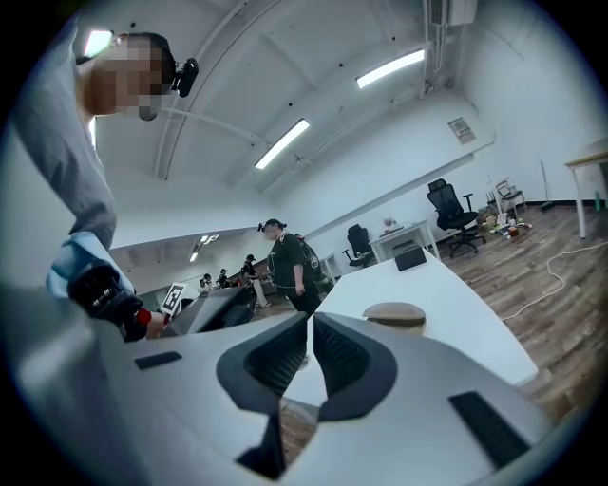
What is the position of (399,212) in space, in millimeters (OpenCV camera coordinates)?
(1823, -554, 2594)

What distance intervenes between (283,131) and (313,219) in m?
2.05

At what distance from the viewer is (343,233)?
10.714 ft

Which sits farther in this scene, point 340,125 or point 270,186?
point 270,186

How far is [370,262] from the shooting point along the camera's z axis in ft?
9.24

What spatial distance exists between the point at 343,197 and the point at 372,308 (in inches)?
118.64

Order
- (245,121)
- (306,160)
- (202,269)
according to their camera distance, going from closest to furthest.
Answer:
(245,121)
(306,160)
(202,269)

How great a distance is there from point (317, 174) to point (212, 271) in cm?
466.6

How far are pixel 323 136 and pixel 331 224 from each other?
6.600ft

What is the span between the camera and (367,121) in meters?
2.37

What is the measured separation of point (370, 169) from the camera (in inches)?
105.32

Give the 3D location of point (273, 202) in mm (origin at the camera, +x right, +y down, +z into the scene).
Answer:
(-1041, -1084, 4070)

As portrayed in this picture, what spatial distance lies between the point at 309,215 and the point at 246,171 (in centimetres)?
180.0

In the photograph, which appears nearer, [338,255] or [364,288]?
[364,288]

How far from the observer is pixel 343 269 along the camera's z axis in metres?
3.40

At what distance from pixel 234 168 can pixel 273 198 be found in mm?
1463

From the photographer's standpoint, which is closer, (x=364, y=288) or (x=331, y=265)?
(x=364, y=288)

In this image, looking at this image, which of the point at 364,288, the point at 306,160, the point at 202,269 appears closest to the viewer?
the point at 364,288

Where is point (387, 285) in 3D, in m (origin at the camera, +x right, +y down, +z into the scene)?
(0.342, 0.199, 0.568)

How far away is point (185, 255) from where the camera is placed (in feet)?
13.13

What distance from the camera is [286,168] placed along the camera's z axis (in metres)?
3.27

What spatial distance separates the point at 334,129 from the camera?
264.1cm

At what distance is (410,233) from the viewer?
2.51 metres
